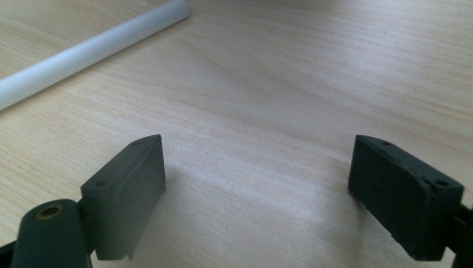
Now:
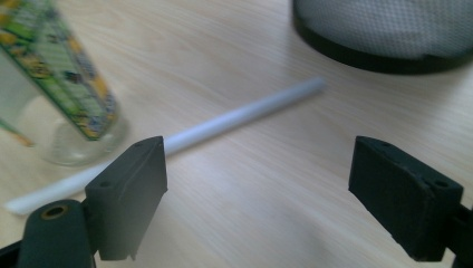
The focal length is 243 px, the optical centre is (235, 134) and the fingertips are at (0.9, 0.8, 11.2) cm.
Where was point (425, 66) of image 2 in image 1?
out of view
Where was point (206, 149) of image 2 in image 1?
[32, 108]
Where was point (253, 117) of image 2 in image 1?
[98, 56]
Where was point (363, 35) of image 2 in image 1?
out of view
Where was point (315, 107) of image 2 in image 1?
[179, 35]
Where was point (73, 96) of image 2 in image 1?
out of view
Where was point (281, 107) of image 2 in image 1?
[136, 40]
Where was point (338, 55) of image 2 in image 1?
out of view
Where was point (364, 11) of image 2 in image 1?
out of view
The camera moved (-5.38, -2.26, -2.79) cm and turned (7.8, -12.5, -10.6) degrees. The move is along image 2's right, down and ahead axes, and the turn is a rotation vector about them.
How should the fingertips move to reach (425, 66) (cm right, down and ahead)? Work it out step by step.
Match in image 1: out of view, so can't triangulate
Depth by eye ≈ 19.4 cm
Right of the camera ≈ 15.4 cm
Down from the camera ≈ -5.5 cm
Offset = (right, down, depth) − fingertips = (15.4, -5.5, 19.4) − (0.9, 0.8, 11.2) = (14.5, -6.3, 8.2) cm
Between the fingers? no
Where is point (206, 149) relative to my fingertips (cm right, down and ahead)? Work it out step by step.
Match in image 1: (32, 108)
Lens distortion: small
Without the rotation = (32, 108) rotated by (-7.8, 12.5, 10.6) degrees = (115, 115)
Shift in x = 115 − 206 = -91 px
Pixels from centre = 115 − 235 = -120 px
Depth = (focal length × move right − pixels from centre × move ahead) ÷ shift = (243 × (-5.38) − (-120) × (-2.79)) ÷ (-91) = (-1307.34 − 334.8) ÷ (-91) = -1642.14 ÷ (-91) = 18.0 cm
Right of the camera = (x − centre x) × depth ÷ focal length = (206 − 235) × 18.0 ÷ 243 = -2.1 cm
Down from the camera = (y − centre y) × depth ÷ focal length = (149 − 134) × 18.0 ÷ 243 = 1.1 cm
Offset = (right, down, depth) − fingertips = (-2.1, 1.1, 18.0) − (0.9, 0.8, 11.2) = (-3.0, 0.3, 6.8) cm
Between the fingers? no
